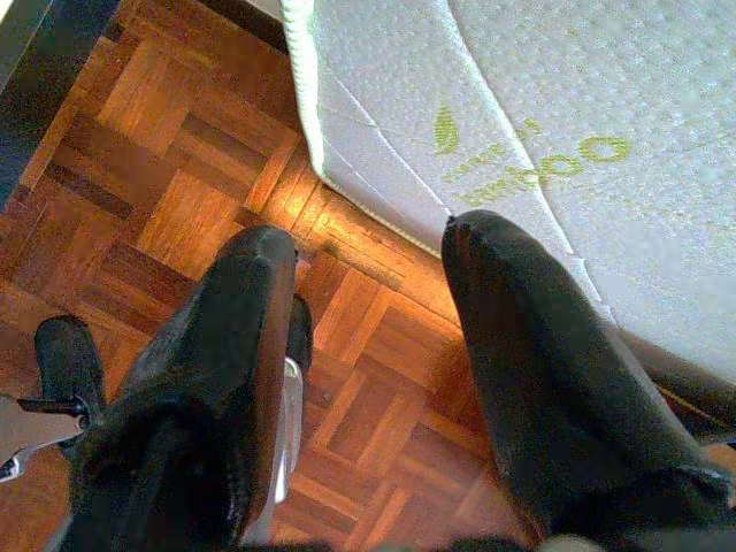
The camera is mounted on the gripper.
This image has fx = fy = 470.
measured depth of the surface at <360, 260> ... 71.3 centimeters.
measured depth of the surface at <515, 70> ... 18.0 centimeters.
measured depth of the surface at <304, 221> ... 70.5 centimeters.
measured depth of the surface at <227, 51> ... 68.2 centimeters.
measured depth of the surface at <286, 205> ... 70.3 centimeters.
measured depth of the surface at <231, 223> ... 70.0 centimeters.
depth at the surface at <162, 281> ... 69.9 centimeters.
